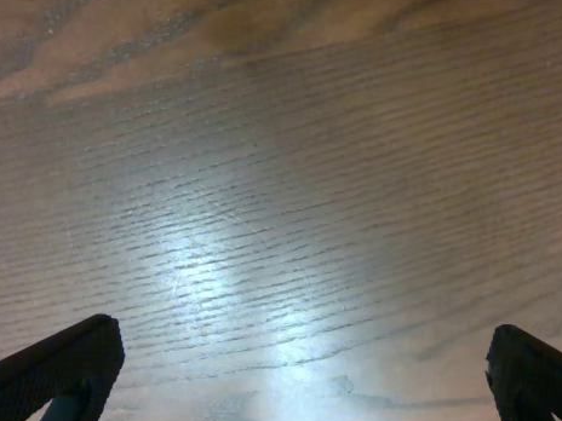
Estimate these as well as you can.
Pixel x=534, y=375 lies at roughly 76mm from the camera.
The range from the camera to pixel x=137, y=214 is 194mm.
The estimated distance from pixel x=137, y=214 to pixel x=253, y=133 is 70mm.
Pixel x=253, y=133 appears at a camera distance of 177mm.
The z-distance from the camera to pixel x=159, y=317 is 217mm.
